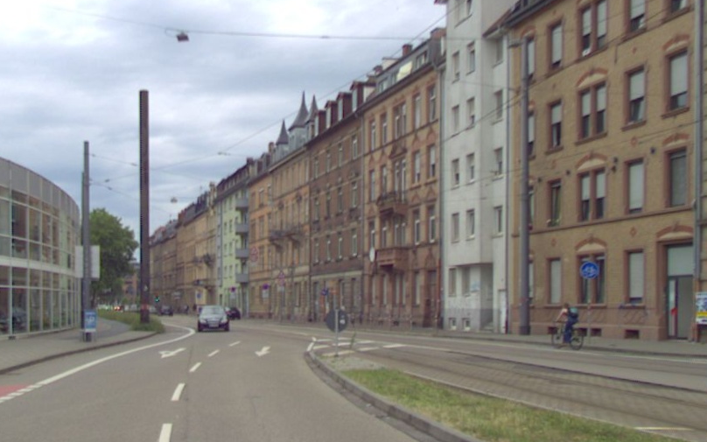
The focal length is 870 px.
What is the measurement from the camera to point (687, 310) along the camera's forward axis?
3413 centimetres

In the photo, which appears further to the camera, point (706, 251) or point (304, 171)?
point (304, 171)

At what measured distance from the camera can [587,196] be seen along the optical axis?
3827 cm

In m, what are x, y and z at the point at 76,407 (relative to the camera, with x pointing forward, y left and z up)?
(13.03, 4.32, -2.82)

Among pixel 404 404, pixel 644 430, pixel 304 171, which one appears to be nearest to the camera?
pixel 644 430

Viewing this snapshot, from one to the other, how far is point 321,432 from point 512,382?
7.04m

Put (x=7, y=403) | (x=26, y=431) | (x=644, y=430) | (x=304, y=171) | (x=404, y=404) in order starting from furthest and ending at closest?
1. (x=304, y=171)
2. (x=7, y=403)
3. (x=404, y=404)
4. (x=26, y=431)
5. (x=644, y=430)

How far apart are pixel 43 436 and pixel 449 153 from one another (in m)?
40.2

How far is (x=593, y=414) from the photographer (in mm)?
10568

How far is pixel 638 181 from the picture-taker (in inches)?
1397

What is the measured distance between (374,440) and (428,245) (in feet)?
142

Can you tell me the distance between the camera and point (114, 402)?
13657 mm

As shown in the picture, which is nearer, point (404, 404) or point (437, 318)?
point (404, 404)

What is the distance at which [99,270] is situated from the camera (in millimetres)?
33786

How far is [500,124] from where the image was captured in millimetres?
45058

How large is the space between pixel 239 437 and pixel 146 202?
3783cm

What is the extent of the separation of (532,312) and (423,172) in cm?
1423

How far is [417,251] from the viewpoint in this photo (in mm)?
53705

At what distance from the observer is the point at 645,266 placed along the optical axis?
113 feet

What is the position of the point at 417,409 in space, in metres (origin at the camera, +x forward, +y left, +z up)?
(10.92, -0.77, -2.26)

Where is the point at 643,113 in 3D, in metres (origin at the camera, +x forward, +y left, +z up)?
(35.00, -10.28, 3.68)

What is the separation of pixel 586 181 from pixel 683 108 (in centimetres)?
617

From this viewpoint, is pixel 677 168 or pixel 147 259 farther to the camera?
pixel 147 259
